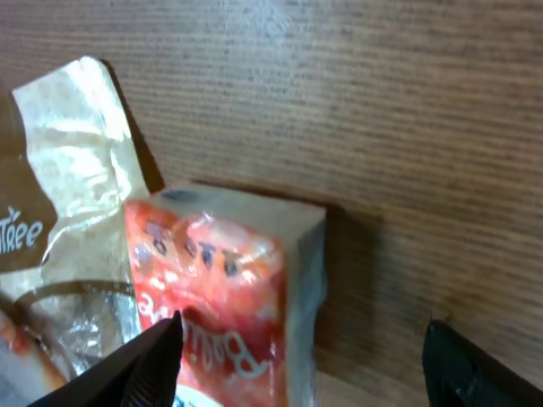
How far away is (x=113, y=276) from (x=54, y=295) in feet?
0.085

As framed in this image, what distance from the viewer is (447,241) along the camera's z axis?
0.085m

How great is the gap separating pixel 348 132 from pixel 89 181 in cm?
9.5

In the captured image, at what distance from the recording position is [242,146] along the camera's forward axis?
107 mm

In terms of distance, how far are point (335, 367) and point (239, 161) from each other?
0.075 meters

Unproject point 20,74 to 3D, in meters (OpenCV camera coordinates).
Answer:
(-0.096, -0.050, 0.149)

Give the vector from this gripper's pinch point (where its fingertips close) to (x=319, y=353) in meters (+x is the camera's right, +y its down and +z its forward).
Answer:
(0.008, 0.016, 0.028)

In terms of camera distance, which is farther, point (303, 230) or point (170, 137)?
point (170, 137)

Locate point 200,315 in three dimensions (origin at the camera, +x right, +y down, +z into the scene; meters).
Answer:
(-0.017, 0.028, 0.094)

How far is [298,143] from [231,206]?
24 millimetres

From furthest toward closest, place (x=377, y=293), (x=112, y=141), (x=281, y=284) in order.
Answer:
(x=112, y=141)
(x=377, y=293)
(x=281, y=284)

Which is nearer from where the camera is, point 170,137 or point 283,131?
point 283,131

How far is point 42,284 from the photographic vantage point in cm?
14.8

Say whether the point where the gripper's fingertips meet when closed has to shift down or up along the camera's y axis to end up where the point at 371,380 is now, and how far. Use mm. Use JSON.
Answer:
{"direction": "down", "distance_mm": 22}

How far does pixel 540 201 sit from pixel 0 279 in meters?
0.189

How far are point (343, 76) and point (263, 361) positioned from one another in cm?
6.9

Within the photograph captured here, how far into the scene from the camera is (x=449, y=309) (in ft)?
0.300

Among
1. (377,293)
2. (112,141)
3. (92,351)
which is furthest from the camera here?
(92,351)

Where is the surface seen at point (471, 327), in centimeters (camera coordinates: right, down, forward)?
(5.2, 3.2, 9.0)

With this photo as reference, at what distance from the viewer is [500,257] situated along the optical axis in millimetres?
80

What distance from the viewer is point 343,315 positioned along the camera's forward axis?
0.364 feet

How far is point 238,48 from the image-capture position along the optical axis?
9.5cm

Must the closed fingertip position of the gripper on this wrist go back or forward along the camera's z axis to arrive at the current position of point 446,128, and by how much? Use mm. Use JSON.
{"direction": "back", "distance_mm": 18}

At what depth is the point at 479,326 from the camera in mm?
89

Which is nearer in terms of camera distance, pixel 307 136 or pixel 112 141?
pixel 307 136

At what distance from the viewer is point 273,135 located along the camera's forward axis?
0.100 metres

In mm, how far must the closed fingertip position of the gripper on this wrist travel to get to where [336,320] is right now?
22
